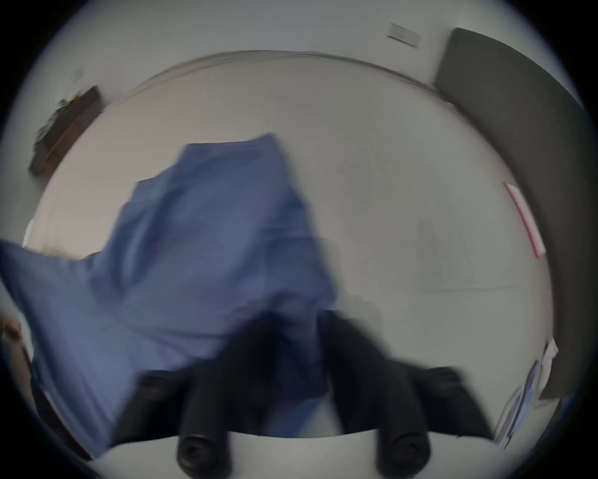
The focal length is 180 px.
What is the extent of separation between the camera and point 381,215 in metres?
0.150

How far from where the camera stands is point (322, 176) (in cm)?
16.4

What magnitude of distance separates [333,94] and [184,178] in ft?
1.025

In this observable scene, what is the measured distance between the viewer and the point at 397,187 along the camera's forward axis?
167mm

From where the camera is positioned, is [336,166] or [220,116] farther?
[220,116]

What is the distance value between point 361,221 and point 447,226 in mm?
111

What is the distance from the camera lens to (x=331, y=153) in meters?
0.180

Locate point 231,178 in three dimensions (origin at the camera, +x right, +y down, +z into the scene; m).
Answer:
(-0.065, -0.060, 0.158)

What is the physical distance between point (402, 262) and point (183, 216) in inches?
7.90

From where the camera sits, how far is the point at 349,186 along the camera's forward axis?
0.162 metres

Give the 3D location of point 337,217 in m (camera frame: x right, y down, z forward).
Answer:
(0.032, -0.019, 0.146)

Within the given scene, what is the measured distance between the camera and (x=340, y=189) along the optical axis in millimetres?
159

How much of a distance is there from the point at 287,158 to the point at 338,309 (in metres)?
0.147

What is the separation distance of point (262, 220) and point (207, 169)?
91 mm

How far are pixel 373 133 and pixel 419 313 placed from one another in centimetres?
23.1

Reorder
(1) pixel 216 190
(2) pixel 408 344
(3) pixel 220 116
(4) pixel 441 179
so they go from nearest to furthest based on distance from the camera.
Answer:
1. (2) pixel 408 344
2. (1) pixel 216 190
3. (4) pixel 441 179
4. (3) pixel 220 116

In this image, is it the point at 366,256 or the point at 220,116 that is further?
the point at 220,116

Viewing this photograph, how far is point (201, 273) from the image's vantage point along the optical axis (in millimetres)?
127

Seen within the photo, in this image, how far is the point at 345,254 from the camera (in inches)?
5.25

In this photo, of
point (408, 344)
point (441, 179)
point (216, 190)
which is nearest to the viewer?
point (408, 344)

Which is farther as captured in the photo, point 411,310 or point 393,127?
point 393,127

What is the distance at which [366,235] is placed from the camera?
0.463 ft

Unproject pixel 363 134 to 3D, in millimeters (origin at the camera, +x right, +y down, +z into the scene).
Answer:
(88, -143, 205)
